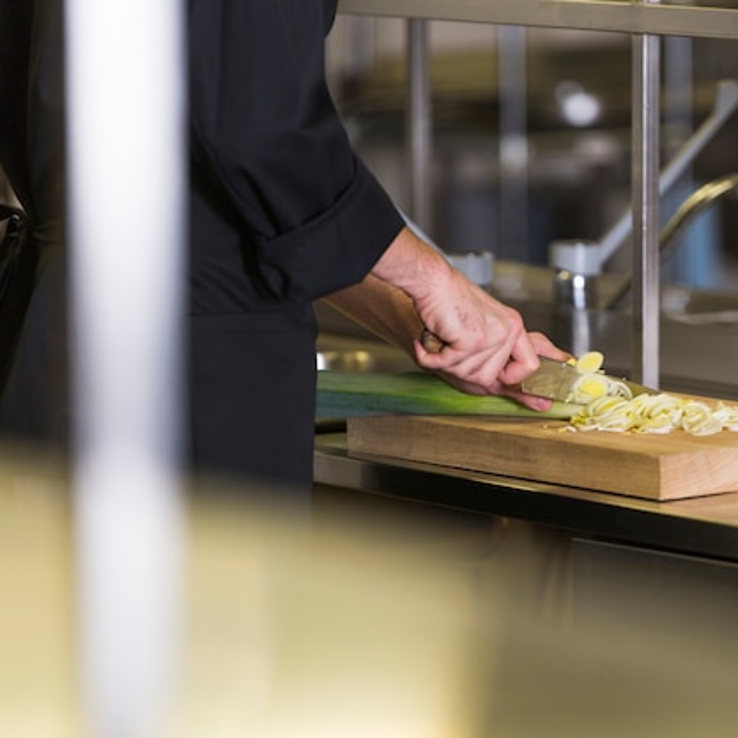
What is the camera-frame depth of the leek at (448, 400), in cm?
351.8
